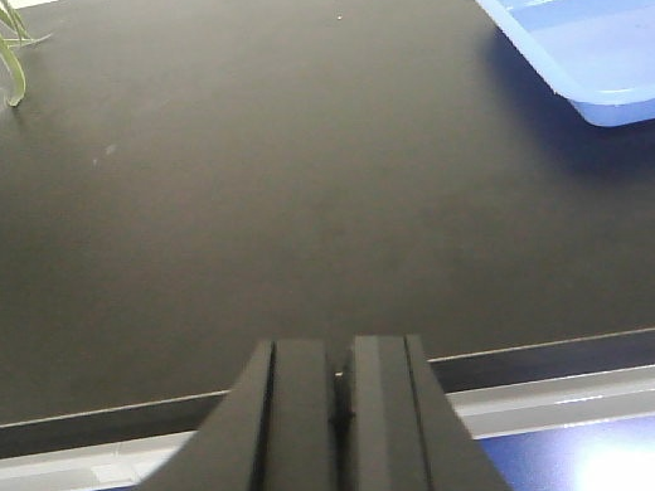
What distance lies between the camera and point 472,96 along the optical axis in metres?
0.426

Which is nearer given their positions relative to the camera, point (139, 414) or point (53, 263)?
point (139, 414)

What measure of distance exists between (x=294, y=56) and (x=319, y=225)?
0.254m

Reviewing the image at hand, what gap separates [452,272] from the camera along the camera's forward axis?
0.299 m

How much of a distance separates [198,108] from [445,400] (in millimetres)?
446

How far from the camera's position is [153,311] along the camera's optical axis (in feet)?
1.058

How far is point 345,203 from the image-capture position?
360 mm

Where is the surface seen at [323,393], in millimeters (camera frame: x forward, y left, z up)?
(97, 1, -23)

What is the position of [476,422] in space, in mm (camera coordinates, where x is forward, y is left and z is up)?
(336, -81, -96)

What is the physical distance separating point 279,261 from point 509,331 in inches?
5.02

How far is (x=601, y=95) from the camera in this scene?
1.121 ft

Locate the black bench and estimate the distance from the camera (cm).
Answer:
[265,200], 37.9 cm

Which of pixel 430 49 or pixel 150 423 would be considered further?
pixel 430 49

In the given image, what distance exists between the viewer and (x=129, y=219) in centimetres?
39.4

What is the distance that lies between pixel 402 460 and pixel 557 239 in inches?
9.71

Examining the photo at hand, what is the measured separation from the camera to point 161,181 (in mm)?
422

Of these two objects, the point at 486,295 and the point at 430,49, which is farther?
the point at 430,49

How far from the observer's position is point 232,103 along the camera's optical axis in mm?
495
